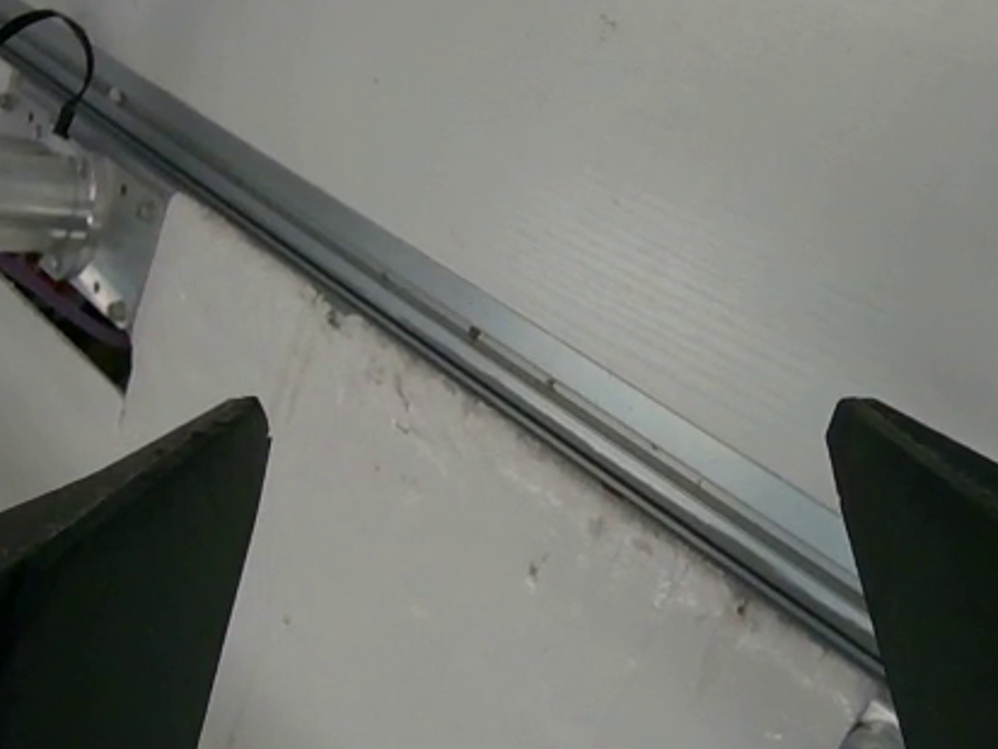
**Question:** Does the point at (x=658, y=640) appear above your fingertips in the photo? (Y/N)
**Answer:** N

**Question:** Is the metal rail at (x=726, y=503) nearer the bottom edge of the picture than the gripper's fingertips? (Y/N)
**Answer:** Y

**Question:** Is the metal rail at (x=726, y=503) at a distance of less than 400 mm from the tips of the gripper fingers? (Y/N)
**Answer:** Y

